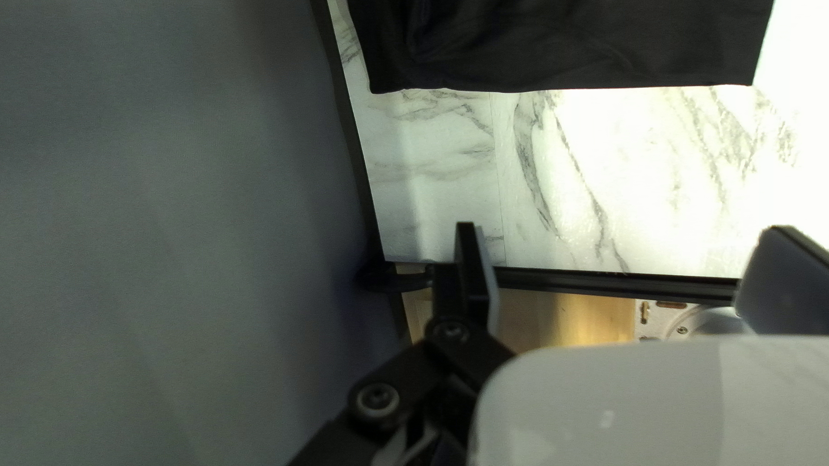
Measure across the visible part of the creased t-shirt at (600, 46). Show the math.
Actual size ~ 34.0 cm
Edge pixels: (361, 46), (760, 46)
Size in the image = 760 - 361 = 399 px
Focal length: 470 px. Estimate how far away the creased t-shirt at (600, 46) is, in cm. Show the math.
Distance from the camera = focal length * actual size / size in the image = 470 * 34.0 / 399 = 40.1 cm
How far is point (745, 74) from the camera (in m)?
0.37
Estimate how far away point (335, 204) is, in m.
0.53
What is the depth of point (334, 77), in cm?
50.6
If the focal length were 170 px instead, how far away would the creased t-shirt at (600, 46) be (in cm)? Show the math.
Distance from the camera = focal length * actual size / size in the image = 170 * 34.0 / 399 = 14.5 cm
